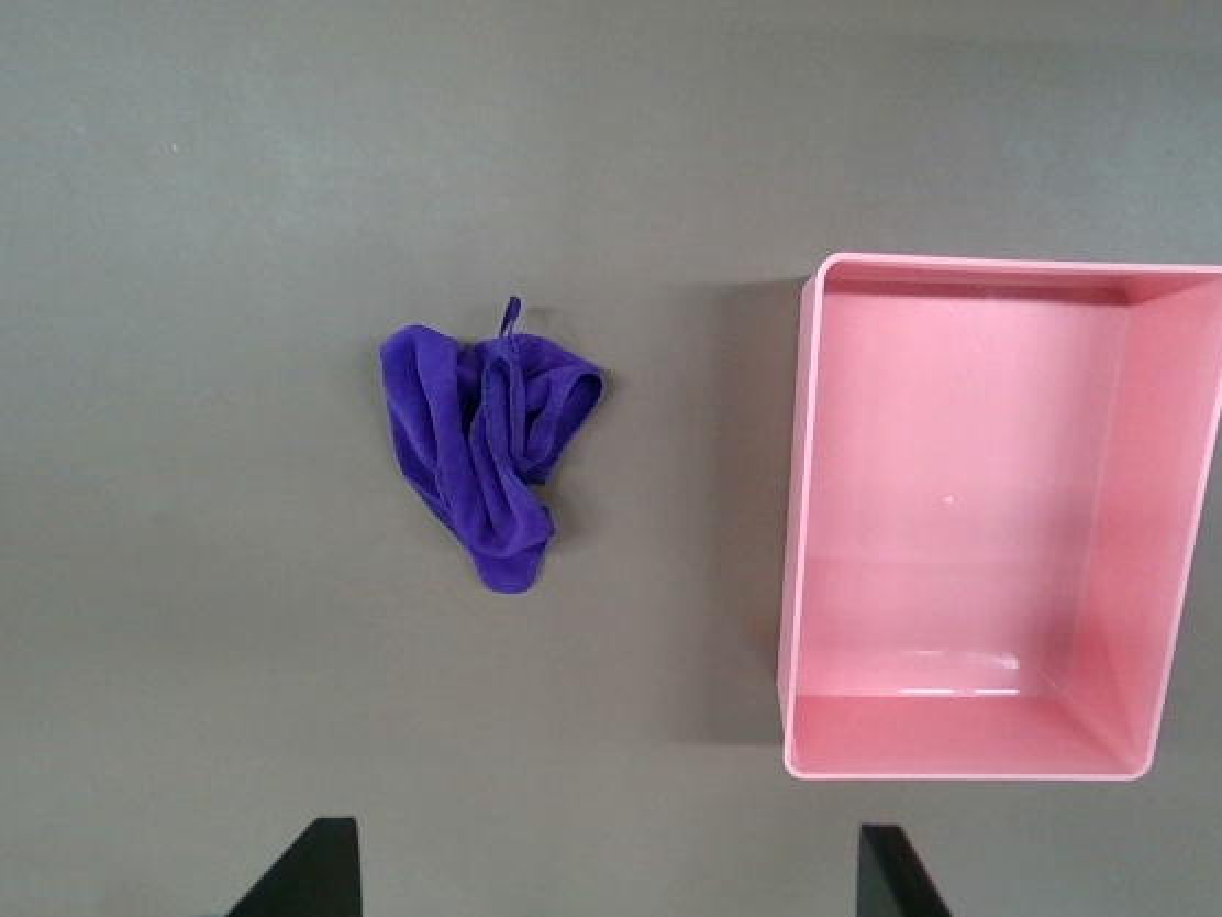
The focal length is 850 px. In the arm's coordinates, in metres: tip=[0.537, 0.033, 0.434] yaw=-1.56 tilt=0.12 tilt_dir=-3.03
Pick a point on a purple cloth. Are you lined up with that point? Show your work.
Purple cloth: pixel (484, 416)
Where the gripper would land: (643, 467)
Offset right in the picture ≈ -0.100 m
Offset up in the picture ≈ 0.040 m
Picture right, in the arm's axes = (cos(yaw), sin(yaw)) = (cos(-1.56), sin(-1.56)) = (0.011, -1.000)
Picture up, in the arm's axes = (-sin(yaw), cos(yaw)) = (1.000, 0.011)
Move = offset right · picture right + offset up · picture up = -0.100 · (0.011, -1.000) + 0.040 · (1.000, 0.011) = (0.039, 0.100) m
Target = tip + move = (0.537, 0.033) + (0.039, 0.100) = (0.576, 0.133) m
Distance to move = √(0.039² + 0.100²) = 0.107 m
Lined up (within 0.02 m)? 0.107 ≥ 0.02, so no
